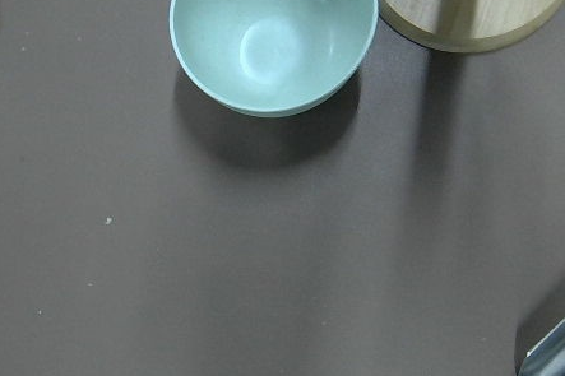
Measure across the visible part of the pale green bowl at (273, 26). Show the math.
Actual size ≈ 13.0 cm
Opposite edges: (171, 33), (374, 33)
Apparent size = 374 − 171 = 203 px
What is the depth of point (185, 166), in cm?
43.3
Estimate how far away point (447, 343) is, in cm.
39.4
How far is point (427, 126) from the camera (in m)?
0.413
